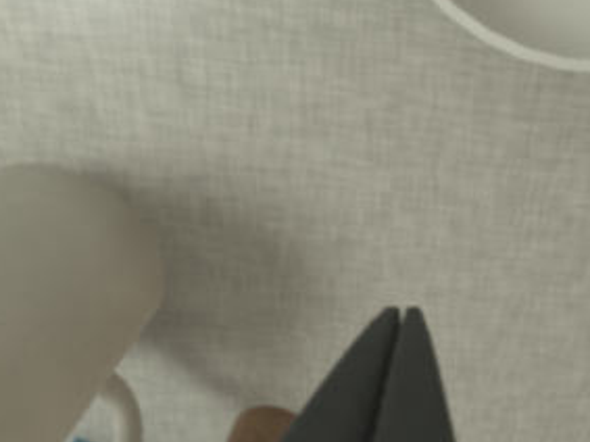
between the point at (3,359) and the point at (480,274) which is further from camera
point at (480,274)
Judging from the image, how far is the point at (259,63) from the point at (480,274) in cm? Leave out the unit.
10.9
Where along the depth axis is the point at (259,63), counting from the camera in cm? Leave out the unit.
20.3
